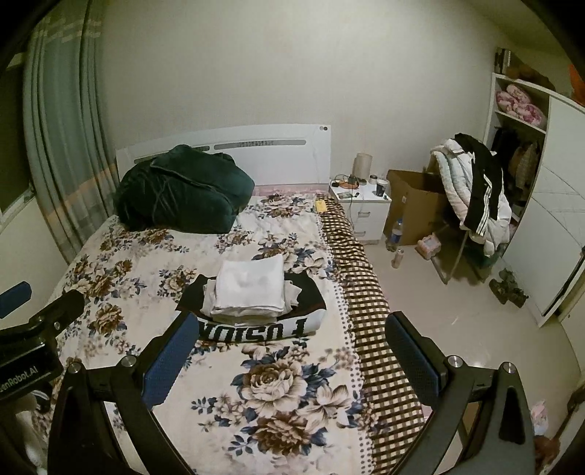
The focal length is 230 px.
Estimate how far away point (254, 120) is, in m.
1.46
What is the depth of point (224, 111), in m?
1.39
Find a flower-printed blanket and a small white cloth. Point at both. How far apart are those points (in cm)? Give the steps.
Flower-printed blanket: pixel (291, 406), depth ~ 51.6 cm
Small white cloth: pixel (248, 287), depth ~ 69.8 cm
Offset in the image plane ~ 34.5 cm
Depth offset = 69.8 - 51.6 = 18.2 cm
Distance = sqrt(offset in the image plane**2 + depth offset**2) = sqrt(34.5**2 + 18.2**2) = 39.0 cm
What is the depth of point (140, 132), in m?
1.34
